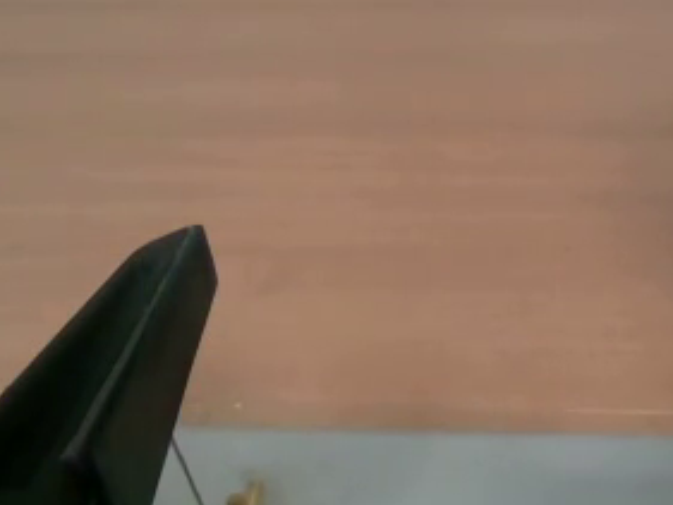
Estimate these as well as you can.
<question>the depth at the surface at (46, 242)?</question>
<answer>Around 49.7cm.</answer>
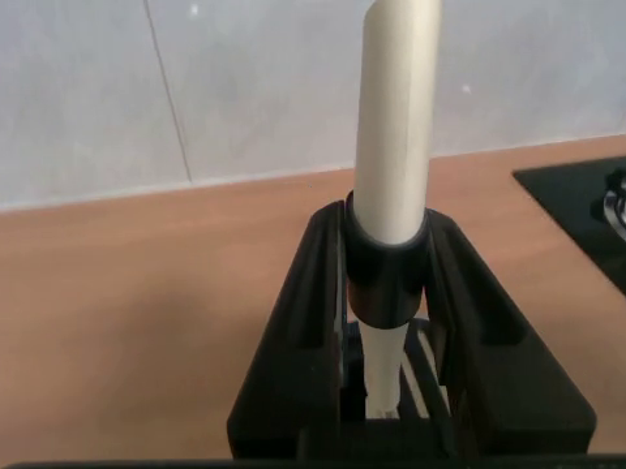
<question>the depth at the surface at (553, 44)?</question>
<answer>Around 60.3cm.</answer>
